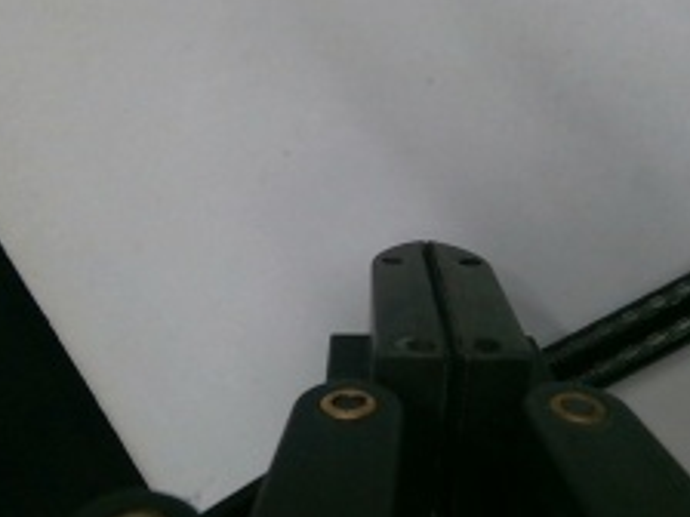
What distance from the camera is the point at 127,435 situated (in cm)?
11.5

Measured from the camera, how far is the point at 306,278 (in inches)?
4.59

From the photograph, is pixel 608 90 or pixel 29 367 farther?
pixel 29 367

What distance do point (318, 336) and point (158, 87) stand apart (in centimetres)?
5.8

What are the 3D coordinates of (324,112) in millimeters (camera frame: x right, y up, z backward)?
(-4, 27, -124)

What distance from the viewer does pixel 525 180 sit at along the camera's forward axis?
11.6 cm

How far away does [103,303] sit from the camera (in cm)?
12.0

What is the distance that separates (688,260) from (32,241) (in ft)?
0.38

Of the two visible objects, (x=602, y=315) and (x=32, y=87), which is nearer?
(x=602, y=315)

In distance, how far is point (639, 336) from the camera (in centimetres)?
10.7

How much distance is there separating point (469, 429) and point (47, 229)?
0.09 meters

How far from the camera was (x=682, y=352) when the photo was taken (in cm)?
10.5

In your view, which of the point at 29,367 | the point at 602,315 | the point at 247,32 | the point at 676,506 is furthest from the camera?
the point at 29,367

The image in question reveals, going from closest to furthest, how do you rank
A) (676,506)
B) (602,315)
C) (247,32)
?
(676,506), (602,315), (247,32)

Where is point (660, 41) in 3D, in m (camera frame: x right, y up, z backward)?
(0.057, 0.039, -0.119)

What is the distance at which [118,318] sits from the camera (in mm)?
119

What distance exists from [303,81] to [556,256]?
5.6 centimetres

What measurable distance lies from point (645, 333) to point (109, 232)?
9.5 centimetres

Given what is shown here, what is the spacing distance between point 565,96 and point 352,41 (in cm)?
4.1

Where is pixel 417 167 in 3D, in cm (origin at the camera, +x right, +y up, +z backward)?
(1.3, 1.6, -11.9)

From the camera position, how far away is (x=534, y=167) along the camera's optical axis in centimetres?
11.6

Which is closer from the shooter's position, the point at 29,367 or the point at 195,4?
the point at 195,4

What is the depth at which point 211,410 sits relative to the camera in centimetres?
11.3
